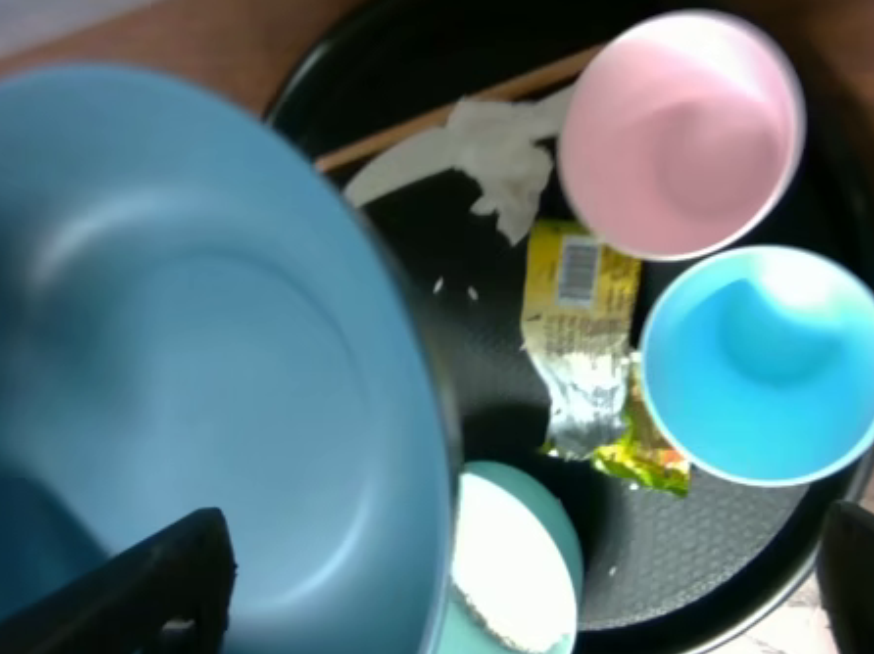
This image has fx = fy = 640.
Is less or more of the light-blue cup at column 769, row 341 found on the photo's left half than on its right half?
less

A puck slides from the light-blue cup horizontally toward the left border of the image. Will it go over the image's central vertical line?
yes

